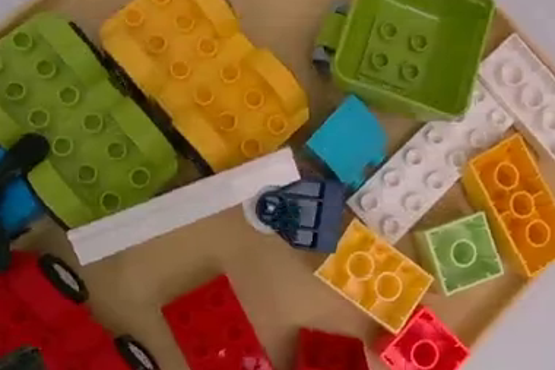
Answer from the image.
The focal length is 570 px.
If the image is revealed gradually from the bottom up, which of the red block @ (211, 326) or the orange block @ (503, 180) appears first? The red block
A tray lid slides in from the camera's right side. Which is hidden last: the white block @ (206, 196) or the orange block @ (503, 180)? The white block
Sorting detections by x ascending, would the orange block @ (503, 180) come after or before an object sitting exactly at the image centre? After
